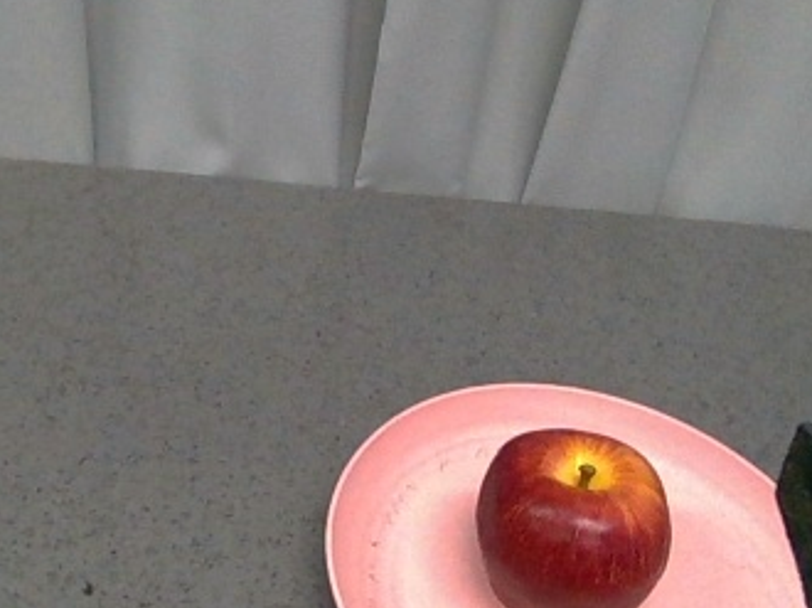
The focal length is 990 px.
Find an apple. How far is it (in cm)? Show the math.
Pixel: (572, 505)
Endpoints: (478, 534), (670, 534)
Size in the image = 670 - 478 = 192 px
Actual size: about 7.4 cm
Distance from the camera = focal length * actual size / size in the image = 990 * 7.4 / 192 = 38.2 cm
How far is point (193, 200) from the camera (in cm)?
72.0
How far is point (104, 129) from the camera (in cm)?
75.3
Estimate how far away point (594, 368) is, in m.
0.58
